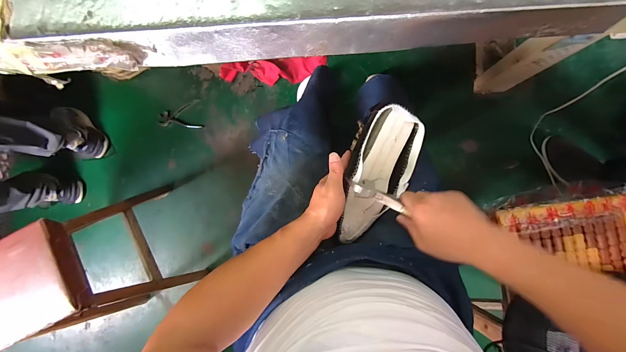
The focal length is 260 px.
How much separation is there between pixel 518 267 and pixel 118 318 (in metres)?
1.434

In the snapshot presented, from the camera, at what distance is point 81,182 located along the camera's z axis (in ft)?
3.478

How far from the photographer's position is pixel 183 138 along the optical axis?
1.040 meters

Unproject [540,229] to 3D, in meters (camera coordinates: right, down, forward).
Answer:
(0.423, 0.100, 0.492)

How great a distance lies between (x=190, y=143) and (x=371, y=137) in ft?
2.781

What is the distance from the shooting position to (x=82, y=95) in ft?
3.301

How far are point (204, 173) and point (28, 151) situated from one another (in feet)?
1.746

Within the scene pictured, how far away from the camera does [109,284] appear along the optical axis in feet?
3.579

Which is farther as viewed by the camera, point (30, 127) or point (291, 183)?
point (30, 127)

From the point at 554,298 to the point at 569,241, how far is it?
0.983 feet

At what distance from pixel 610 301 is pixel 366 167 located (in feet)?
0.987

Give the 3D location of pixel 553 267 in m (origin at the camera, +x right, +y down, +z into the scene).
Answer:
(0.258, 0.097, 0.283)

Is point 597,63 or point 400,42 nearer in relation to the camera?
point 400,42

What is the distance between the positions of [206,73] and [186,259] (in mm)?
739

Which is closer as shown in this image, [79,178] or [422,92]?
[422,92]

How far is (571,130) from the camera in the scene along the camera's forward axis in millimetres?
858

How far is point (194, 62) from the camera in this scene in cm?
37.6

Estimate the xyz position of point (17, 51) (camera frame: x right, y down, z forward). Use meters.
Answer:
(-0.420, -0.177, 0.375)

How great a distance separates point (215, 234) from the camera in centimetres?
106.9

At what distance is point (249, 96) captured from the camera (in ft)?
3.313

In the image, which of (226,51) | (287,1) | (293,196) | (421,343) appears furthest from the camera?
(293,196)

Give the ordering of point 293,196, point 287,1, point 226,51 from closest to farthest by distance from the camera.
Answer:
point 287,1, point 226,51, point 293,196

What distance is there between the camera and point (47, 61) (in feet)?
1.281
